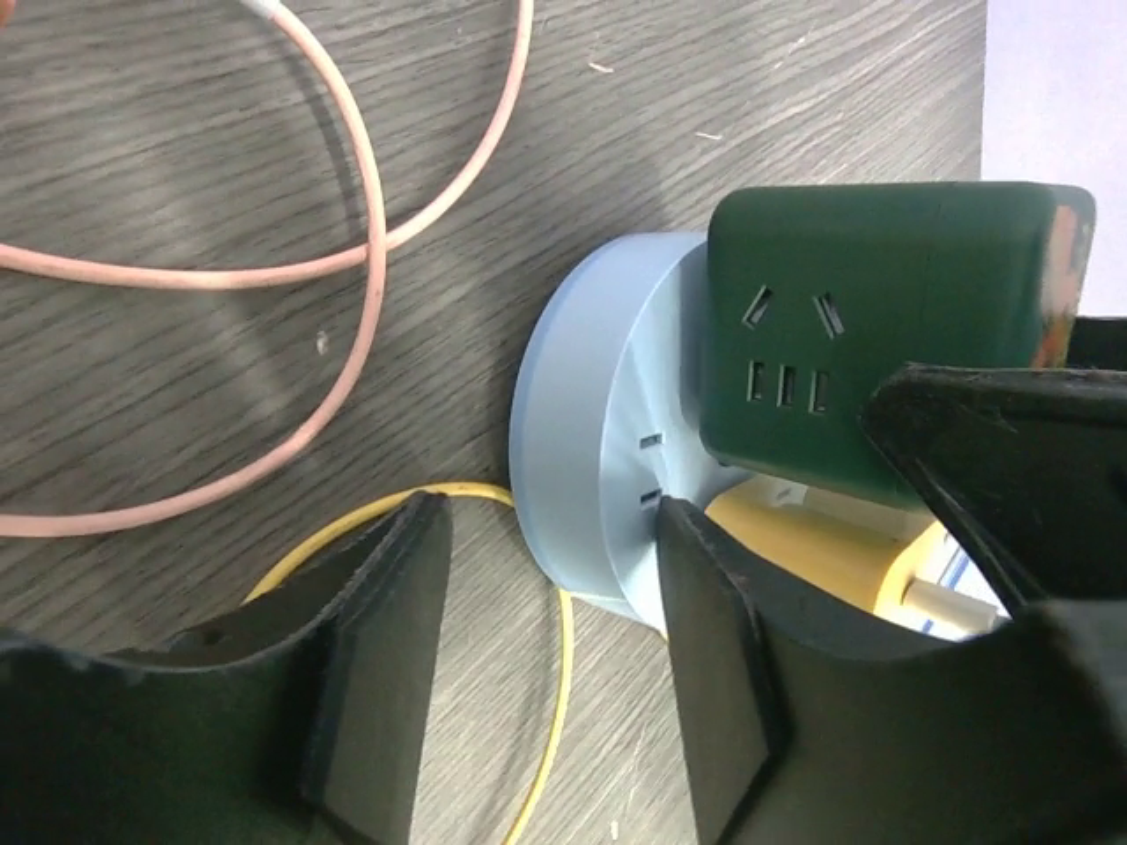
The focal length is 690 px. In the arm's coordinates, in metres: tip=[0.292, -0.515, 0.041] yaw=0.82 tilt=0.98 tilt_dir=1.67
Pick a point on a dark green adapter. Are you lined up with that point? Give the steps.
Dark green adapter: at (847, 282)
Where the gripper would land, going straight down: (512, 498)
Gap right in the image ≈ 0.020 m
Gap up in the image ≈ 0.049 m
Image right, in the arm's axes = (cos(yaw), sin(yaw)) = (cos(0.82), sin(0.82)) = (0.682, 0.731)
Image up, in the arm's axes = (-sin(yaw), cos(yaw)) = (-0.731, 0.682)
Move = gap right × image right + gap up × image up = 0.020 × (0.682, 0.731) + 0.049 × (-0.731, 0.682) = (-0.022, 0.048) m
Goal = tip + move = (0.292, -0.515) + (-0.022, 0.048) = (0.270, -0.467) m
Distance to move = √((-0.022)² + 0.048²) = 0.053 m
Lined up (within 0.02 m)? 0.053 ≥ 0.02, so no
